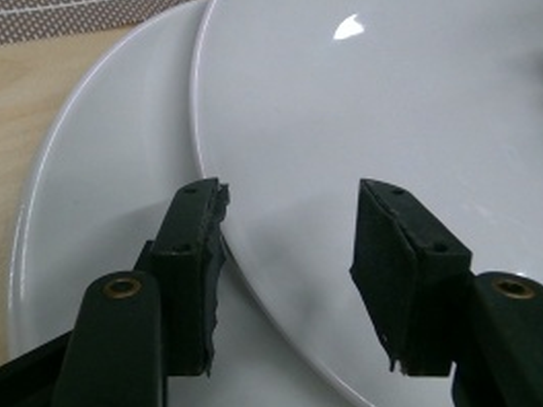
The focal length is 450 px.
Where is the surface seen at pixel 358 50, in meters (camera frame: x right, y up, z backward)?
(0.031, 0.055, -0.161)

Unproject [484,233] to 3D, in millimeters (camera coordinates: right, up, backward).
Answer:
(68, -9, -145)

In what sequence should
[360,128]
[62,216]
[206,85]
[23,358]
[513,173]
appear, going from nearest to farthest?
[23,358] → [62,216] → [206,85] → [360,128] → [513,173]

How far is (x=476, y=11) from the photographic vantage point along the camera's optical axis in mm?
182

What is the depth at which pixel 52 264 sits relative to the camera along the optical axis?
9.0cm

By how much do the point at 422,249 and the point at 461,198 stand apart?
0.284ft

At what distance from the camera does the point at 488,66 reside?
177 mm

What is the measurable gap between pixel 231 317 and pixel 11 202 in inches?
2.65

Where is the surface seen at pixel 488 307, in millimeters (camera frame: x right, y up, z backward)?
(32, -15, -67)

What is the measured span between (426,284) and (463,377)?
1.5 centimetres

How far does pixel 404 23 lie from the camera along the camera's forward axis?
0.562 ft

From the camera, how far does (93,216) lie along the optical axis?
0.310 ft

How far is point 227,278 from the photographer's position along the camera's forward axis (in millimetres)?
100

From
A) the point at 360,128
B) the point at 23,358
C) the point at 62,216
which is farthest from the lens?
the point at 360,128

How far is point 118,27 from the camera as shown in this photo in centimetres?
15.5

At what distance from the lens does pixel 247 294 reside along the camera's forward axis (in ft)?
0.328

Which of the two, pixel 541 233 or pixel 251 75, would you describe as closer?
pixel 251 75

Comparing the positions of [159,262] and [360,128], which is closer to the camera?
[159,262]

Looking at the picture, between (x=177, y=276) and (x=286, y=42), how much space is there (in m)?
0.099

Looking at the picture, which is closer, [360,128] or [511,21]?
[360,128]

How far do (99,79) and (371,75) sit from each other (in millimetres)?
93

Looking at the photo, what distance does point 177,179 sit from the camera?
0.106m

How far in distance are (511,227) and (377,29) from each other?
3.33 inches
